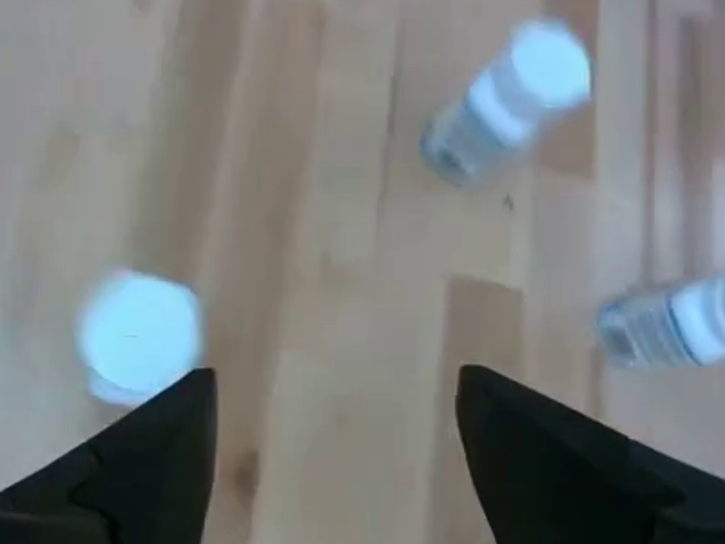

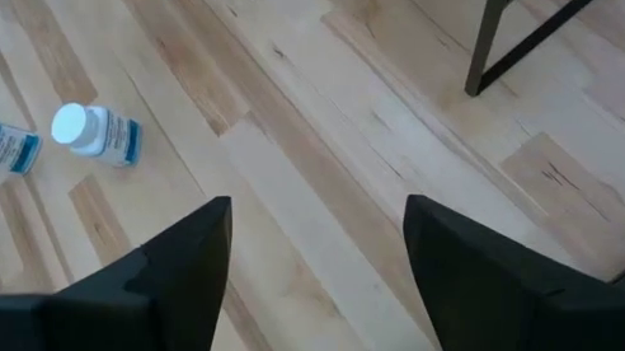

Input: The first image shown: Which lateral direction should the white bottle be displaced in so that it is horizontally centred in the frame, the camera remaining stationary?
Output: Left.
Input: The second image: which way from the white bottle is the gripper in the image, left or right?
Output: Right.
